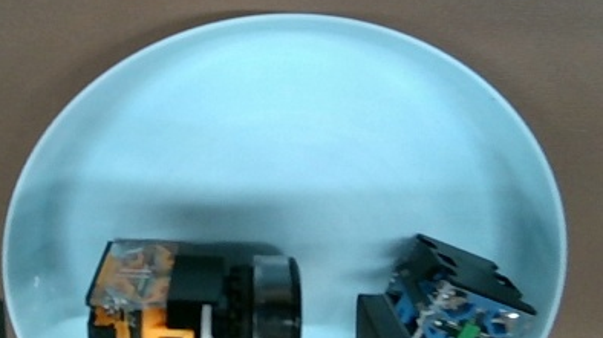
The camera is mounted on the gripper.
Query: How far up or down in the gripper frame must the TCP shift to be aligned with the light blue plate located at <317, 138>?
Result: Jog 4.1 cm up.
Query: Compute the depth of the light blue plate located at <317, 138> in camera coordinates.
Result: Somewhere near 19.7 cm.
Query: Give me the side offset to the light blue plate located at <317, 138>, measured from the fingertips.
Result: Around 4.2 cm to the right.
